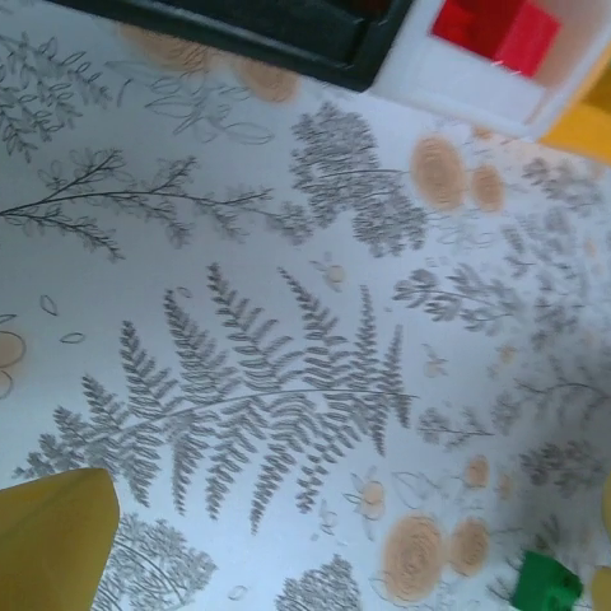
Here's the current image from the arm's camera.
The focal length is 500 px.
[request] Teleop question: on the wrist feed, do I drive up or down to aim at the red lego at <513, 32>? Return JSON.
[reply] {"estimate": "up"}
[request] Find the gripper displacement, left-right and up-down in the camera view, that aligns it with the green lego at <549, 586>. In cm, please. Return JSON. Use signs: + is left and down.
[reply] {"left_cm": -10.6, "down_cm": 18.4}
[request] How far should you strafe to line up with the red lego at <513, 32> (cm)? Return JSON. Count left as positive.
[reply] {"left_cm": -7.5}
